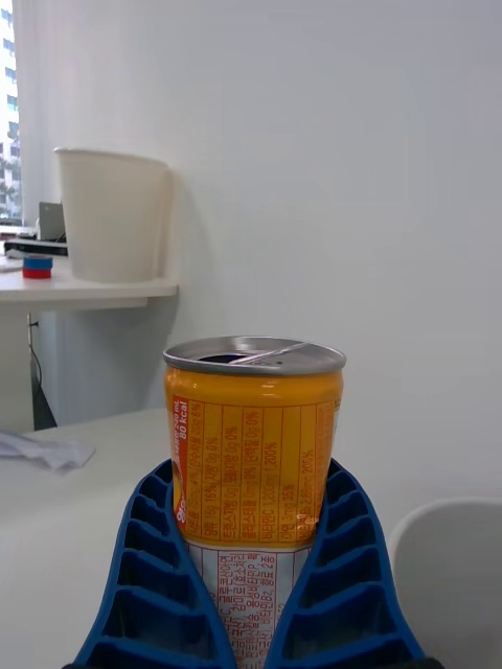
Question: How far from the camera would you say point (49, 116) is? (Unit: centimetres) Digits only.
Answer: 151.8

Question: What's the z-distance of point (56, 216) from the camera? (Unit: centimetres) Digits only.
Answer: 147.2

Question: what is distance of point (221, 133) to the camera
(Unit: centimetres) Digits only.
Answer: 66.0

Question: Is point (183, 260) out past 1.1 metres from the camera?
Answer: no

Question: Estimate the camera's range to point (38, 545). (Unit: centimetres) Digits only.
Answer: 51.0

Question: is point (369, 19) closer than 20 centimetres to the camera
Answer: no

